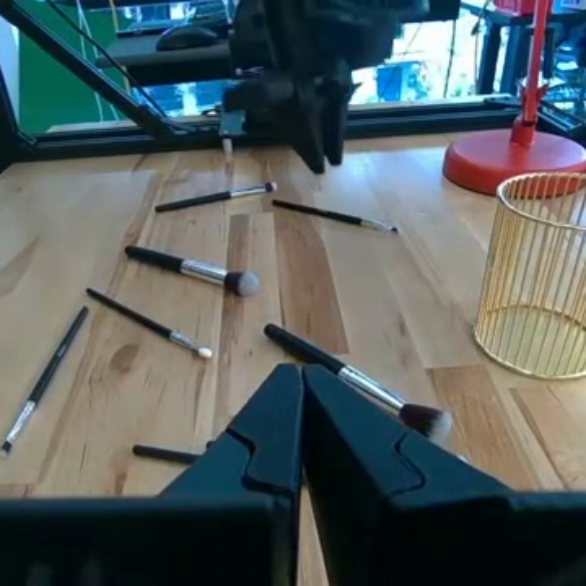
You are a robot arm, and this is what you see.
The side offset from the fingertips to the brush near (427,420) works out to 7.9 centimeters to the right.
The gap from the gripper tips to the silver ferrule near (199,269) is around 33.9 centimeters.
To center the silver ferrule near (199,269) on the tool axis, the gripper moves 6.0 centimeters to the left and 8.0 centimeters down.
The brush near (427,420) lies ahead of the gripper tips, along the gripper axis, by 14.3 centimeters.
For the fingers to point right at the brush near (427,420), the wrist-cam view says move down.
